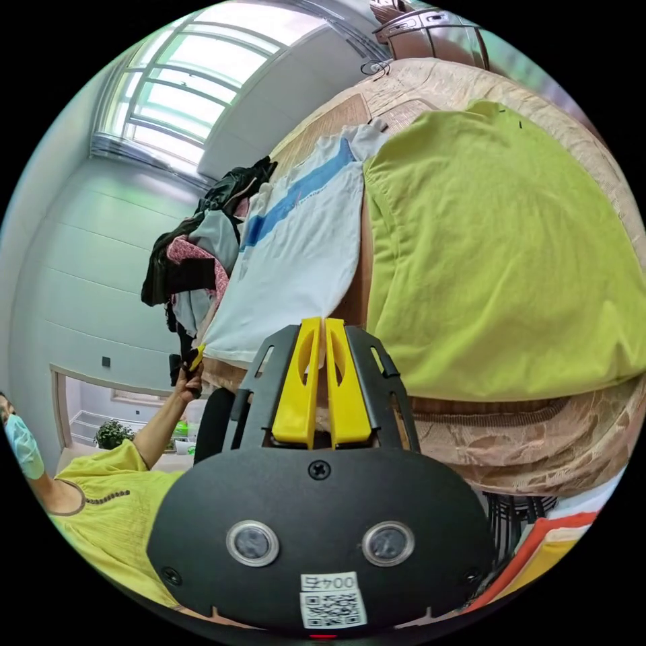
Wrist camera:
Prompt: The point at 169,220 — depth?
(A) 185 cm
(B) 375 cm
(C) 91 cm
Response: A

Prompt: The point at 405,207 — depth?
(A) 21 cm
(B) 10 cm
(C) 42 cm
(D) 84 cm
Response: A

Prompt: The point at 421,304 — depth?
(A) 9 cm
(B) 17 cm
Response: B

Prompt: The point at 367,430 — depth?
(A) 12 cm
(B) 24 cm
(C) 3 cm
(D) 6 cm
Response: D

